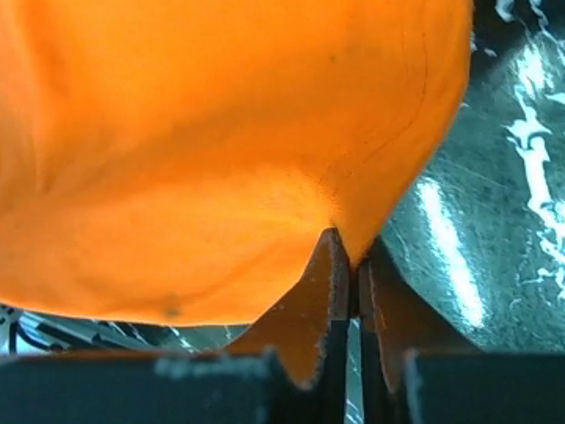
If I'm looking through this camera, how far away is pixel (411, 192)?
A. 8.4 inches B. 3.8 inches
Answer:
A
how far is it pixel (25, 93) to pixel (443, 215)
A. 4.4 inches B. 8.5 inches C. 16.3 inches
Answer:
B
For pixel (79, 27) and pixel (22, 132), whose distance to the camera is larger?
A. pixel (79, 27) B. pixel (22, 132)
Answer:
B
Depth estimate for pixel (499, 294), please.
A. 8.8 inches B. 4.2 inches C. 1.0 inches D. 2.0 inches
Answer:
A
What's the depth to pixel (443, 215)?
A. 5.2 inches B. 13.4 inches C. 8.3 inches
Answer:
C
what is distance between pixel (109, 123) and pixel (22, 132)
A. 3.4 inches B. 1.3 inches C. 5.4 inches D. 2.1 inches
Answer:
A
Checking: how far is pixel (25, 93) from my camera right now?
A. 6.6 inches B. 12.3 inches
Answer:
B
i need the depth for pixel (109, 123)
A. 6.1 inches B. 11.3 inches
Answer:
B
